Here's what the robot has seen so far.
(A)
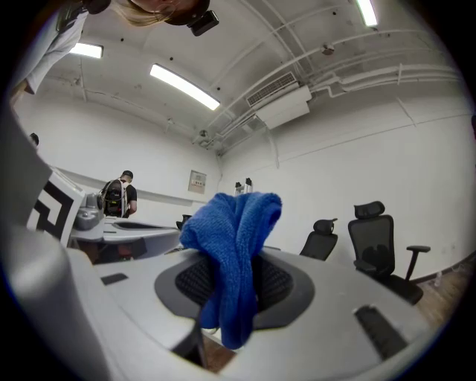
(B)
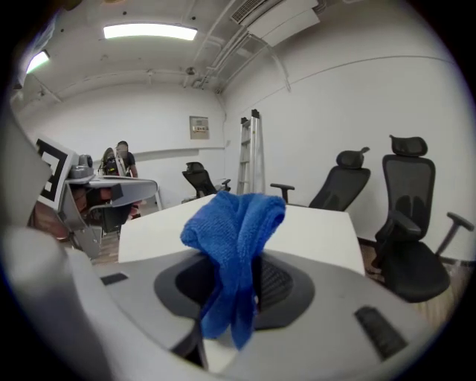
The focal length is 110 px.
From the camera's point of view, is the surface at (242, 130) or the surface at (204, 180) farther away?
The surface at (242, 130).

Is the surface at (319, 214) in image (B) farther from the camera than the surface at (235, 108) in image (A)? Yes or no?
No.

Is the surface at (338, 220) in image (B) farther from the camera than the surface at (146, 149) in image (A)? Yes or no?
No.

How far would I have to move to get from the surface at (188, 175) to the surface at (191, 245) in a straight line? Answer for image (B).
Around 180 cm.

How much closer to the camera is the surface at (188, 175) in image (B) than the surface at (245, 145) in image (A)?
126 cm.

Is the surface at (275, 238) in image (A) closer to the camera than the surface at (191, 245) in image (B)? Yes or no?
No.

